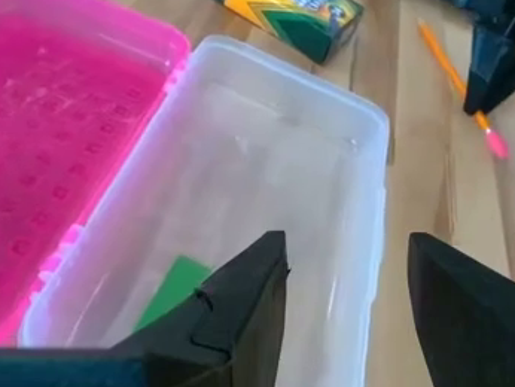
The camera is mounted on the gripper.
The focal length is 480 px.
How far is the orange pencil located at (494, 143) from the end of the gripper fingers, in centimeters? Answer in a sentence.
The straight-line distance between the gripper tips and the orange pencil located at (494, 143) is 33.9 cm.

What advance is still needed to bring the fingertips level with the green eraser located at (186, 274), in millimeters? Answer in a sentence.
The forward distance from the fingertips along the tool axis to the green eraser located at (186, 274) is 105 mm.

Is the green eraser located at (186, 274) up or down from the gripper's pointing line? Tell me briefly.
The gripper should go down.

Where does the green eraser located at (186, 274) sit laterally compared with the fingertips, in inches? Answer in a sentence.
The arm's lateral step to align the jaws with the green eraser located at (186, 274) is 2.8 in left.

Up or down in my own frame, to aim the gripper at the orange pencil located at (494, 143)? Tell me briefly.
Move the gripper down.

